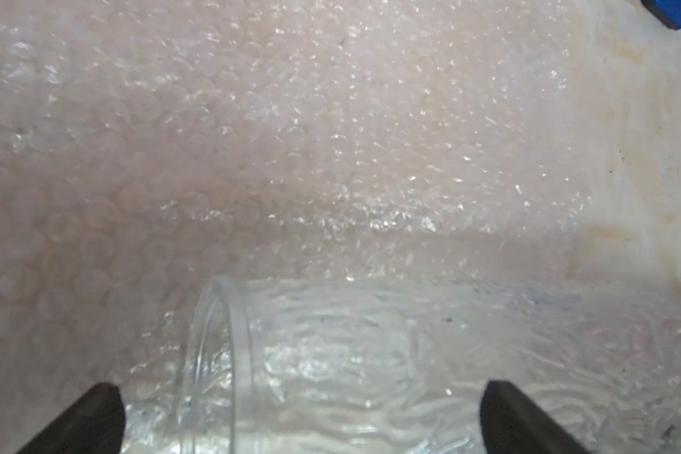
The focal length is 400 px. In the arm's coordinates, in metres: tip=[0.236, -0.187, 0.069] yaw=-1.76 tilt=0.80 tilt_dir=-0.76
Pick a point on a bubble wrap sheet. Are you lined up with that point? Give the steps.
Bubble wrap sheet: pixel (252, 74)
Going straight down, the gripper lands at: (220, 352)
Error right in the picture ≈ 0.010 m
Error up in the picture ≈ 0.103 m
Picture right, in the arm's axes = (cos(yaw), sin(yaw)) = (cos(-1.76), sin(-1.76)) = (-0.188, -0.982)
Picture up, in the arm's axes = (-sin(yaw), cos(yaw)) = (0.982, -0.188)
Move = error right × picture right + error up × picture up = 0.010 × (-0.188, -0.982) + 0.103 × (0.982, -0.188) = (0.099, -0.029) m
Target = tip + move = (0.236, -0.187) + (0.099, -0.029) = (0.335, -0.216) m
Length of the move = √(0.099² + (-0.029)²) = 0.103 m
Lined up (within 0.02 m)? 0.103 ≥ 0.02, so no
